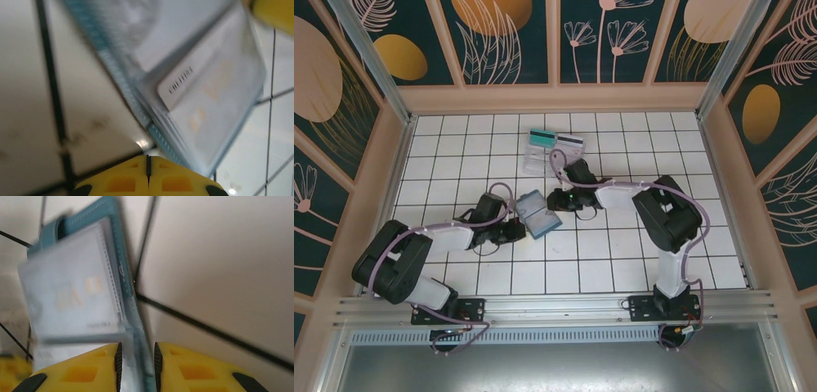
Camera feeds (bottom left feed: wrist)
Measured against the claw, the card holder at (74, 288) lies left.
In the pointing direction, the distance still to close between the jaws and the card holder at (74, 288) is 4.3 centimeters.
